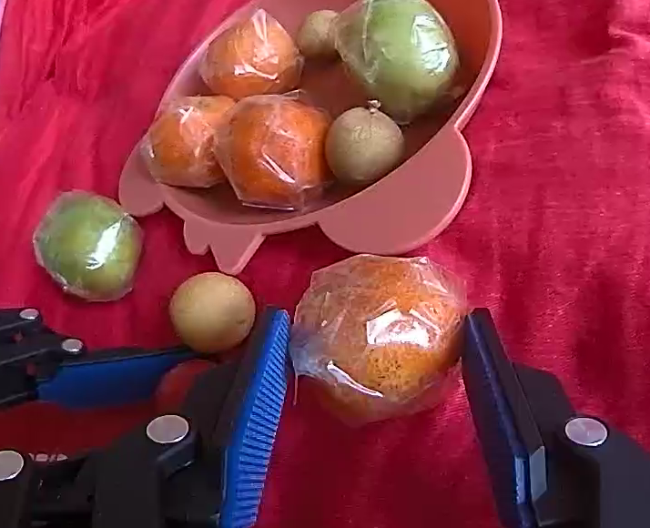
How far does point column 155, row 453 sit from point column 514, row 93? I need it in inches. 5.8
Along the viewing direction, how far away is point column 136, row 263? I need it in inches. 8.6
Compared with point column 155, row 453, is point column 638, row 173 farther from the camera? Yes
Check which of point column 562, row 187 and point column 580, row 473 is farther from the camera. point column 562, row 187
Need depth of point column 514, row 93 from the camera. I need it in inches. 6.5
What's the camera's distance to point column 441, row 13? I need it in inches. 7.4
